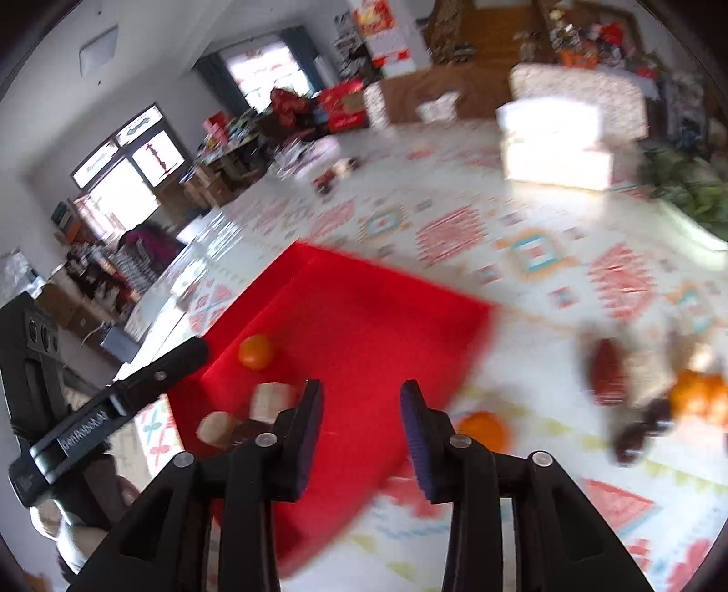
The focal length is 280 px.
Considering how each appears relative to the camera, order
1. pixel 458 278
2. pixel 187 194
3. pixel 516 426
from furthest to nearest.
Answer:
pixel 187 194
pixel 458 278
pixel 516 426

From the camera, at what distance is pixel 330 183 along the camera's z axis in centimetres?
48.5

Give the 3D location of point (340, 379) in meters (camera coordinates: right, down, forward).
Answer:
(-0.015, 0.051, 0.213)

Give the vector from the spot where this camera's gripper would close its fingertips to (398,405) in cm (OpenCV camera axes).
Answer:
(2.5, 2.6, 5.3)

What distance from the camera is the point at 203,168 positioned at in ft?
11.201

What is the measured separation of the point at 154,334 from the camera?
36.6cm

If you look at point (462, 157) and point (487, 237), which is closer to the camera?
point (487, 237)

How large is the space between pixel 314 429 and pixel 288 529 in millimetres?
129

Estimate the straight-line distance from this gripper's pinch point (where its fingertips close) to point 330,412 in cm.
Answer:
8.1

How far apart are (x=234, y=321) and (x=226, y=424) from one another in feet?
0.412

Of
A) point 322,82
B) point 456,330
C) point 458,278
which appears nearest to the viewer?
point 456,330

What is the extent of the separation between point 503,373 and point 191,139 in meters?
5.787

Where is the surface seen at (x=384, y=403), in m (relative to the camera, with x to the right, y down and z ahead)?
(0.017, 0.062, 0.187)

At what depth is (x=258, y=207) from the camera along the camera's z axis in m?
0.569

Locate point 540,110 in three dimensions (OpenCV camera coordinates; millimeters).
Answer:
(222, -250, 218)

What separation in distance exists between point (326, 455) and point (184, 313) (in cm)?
36.7

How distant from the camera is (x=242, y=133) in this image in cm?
287.4

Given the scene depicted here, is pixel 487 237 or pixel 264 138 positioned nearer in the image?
pixel 487 237

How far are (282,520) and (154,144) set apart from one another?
5749mm

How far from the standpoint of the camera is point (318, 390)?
0.358 ft

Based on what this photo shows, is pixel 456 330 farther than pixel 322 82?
No

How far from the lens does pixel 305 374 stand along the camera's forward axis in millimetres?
229

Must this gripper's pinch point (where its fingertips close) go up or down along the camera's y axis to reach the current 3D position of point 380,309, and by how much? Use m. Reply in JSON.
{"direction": "up", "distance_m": 0.040}

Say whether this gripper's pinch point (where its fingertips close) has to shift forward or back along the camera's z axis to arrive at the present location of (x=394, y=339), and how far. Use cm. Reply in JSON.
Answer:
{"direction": "forward", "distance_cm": 8.7}

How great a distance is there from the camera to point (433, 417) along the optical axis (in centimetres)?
9.2

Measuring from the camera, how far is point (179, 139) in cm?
356.1

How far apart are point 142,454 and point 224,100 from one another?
6.074 m
